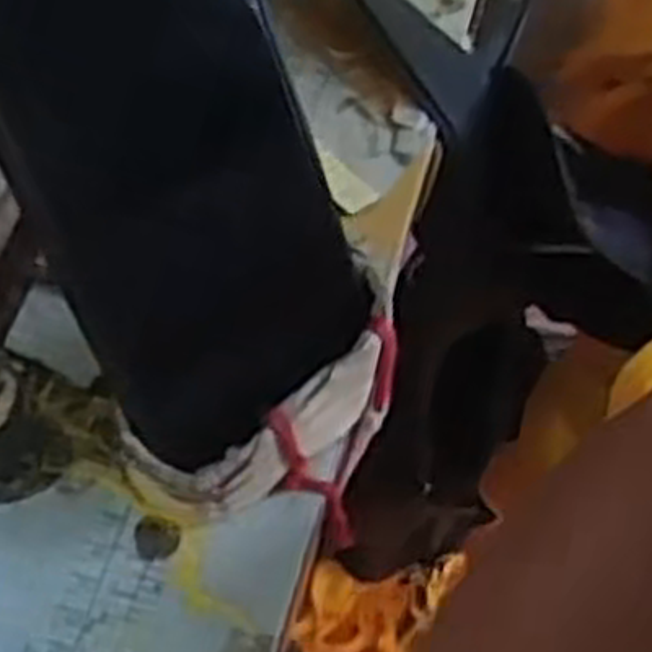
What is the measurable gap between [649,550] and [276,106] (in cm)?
15.4

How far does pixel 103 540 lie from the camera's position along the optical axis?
0.366 meters

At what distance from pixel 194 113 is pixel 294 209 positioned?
4.3cm

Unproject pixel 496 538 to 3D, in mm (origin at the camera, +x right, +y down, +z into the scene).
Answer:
(40, 50, 306)

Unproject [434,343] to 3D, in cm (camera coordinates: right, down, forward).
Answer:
(4.6, 0.7, 55.3)

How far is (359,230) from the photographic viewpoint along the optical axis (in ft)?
1.419

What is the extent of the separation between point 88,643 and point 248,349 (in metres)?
0.090

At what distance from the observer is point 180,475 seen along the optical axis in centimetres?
34.5

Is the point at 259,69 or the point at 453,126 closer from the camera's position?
the point at 259,69

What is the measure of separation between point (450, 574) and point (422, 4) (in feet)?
1.269

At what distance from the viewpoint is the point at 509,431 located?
0.711 metres

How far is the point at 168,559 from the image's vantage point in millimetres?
364

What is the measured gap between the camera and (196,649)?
35.3 centimetres

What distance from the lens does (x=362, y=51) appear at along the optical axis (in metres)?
0.459

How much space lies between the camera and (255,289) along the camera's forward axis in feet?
1.181

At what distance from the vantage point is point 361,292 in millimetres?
381

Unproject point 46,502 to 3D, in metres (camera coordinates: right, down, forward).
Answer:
(-0.080, 0.050, 0.371)

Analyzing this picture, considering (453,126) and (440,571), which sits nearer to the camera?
(453,126)

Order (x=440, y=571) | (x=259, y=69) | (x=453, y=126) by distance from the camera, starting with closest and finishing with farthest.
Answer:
(x=259, y=69)
(x=453, y=126)
(x=440, y=571)

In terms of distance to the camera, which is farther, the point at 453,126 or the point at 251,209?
the point at 453,126

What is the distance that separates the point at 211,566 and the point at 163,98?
0.130 m

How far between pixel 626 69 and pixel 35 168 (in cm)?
41.0

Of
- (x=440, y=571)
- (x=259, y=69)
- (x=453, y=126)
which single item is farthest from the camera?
(x=440, y=571)
